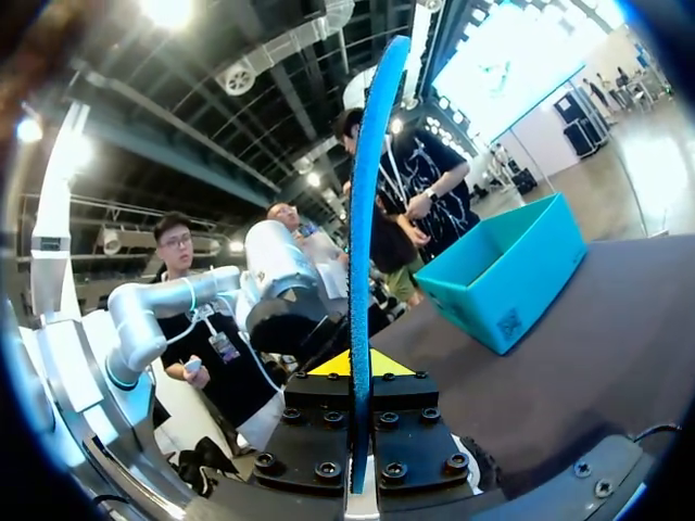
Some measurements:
Report the depth value at the surface at column 313, row 160. Measure in feet. Leave out the unit.
19.3
Find the depth of the surface at column 307, row 180. Measure in feet. Leave out the unit.
21.2
Tell me how far into the scene the surface at column 308, row 390 sits, measured from the camera. Measure in feet. Leave out the unit.
0.2
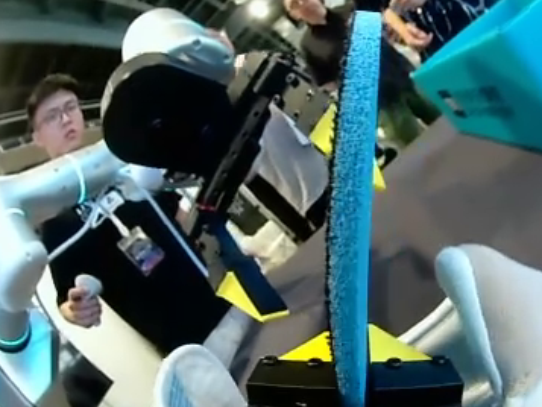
Report the depth value at the surface at column 478, row 207. Measure in feet. Leave out the unit.
0.9
Find the depth of the surface at column 519, row 240. Measure in feet. Leave out the unit.
0.7
Tell me how far into the scene the surface at column 395, row 199 sits, measured from the camera. Measure in feet. Leave out the unit.
1.8
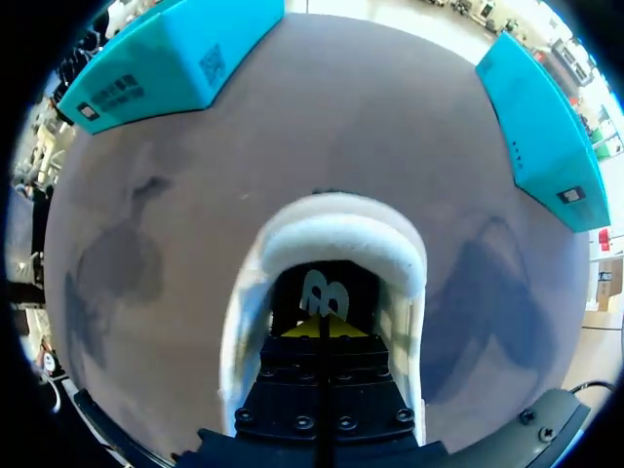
Report the depth value at the surface at column 191, row 296. Measure in feet. Leave out the unit.
0.5
Find the depth of the surface at column 259, row 282. Measure in feet. Leave out the unit.
0.2
Tell me how far into the scene the surface at column 295, row 104 sits, measured from the camera. Measure in feet. Leave out the unit.
0.6
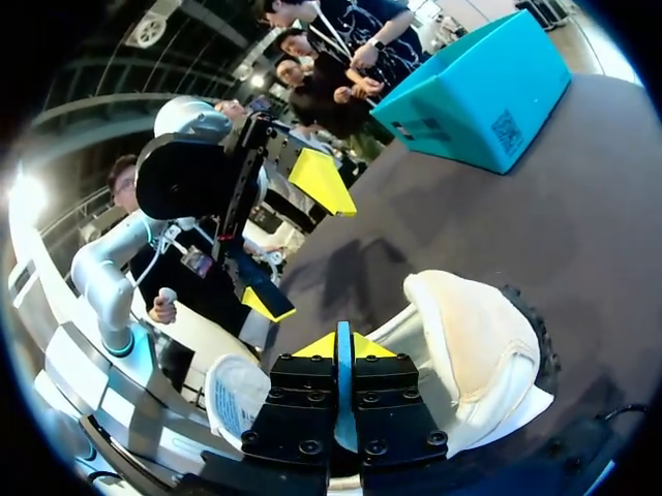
Report the depth value at the surface at column 214, row 374. Measure in feet. Leave out the unit.
0.3
Find the depth of the surface at column 211, row 330. Measure in feet. Leave out the unit.
8.1
Tell me how far into the scene the surface at column 504, row 153 sits, measured from the camera. Measure in feet. Leave out the unit.
0.6
